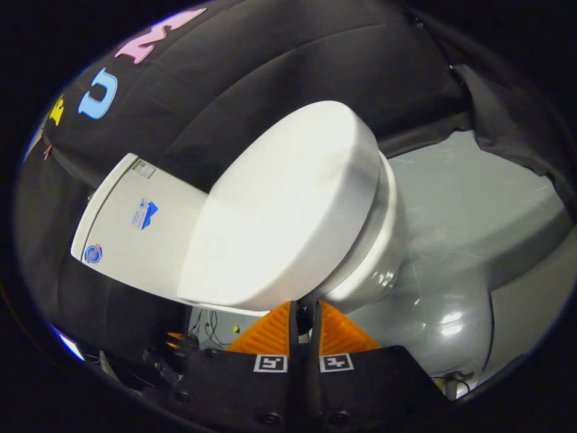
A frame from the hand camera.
> Seen from the camera, which is farther off, the tank at (x=140, y=232) or pixel (x=354, y=339)? Reply in plain English.
The tank at (x=140, y=232) is further.
> What's the straight distance from pixel (x=354, y=339) over to the tank at (x=140, y=232)? Reply in plain English.
They're about 50.3 cm apart.
> Could you estimate how far pixel (x=140, y=225) is from the camera? Reply in plain English.
Around 38.9 cm.
